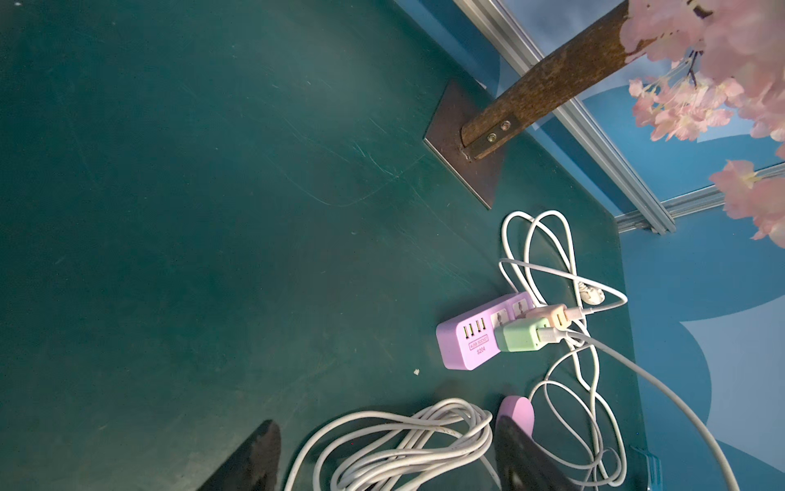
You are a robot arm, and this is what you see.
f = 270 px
- Suppose a grasp at the current spot misses the green charger located at 521,335. Seen from the camera, which side of the empty grasp is the green charger located at 521,335 on, left or right?
= right
- With col = 1 - int(2 * x / width), which index would the green charger located at 521,335 get, column 1 or column 0?
= column 0
